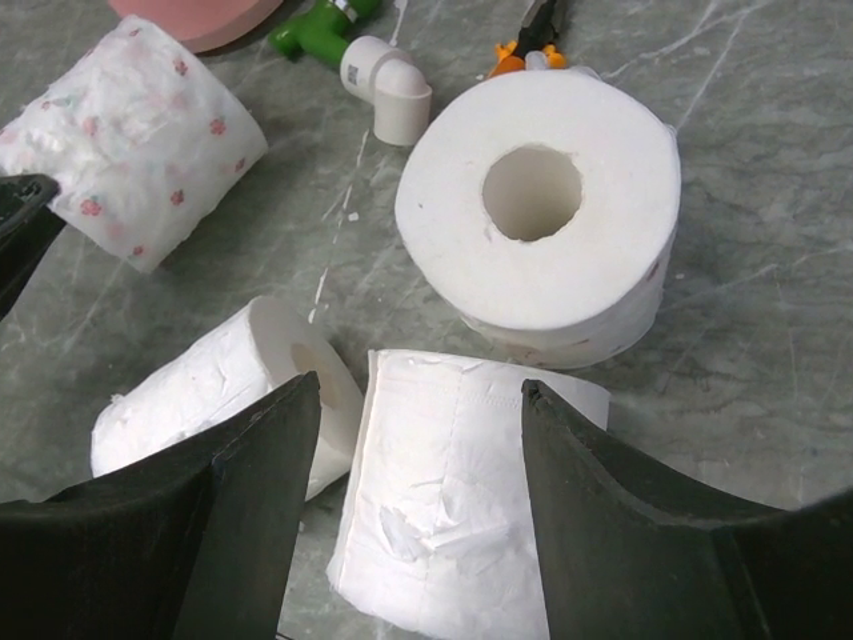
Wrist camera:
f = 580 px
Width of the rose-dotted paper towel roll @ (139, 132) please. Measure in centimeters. 11.4 cm wide.
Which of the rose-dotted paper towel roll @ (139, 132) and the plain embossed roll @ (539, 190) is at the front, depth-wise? The nearer one is the plain embossed roll.
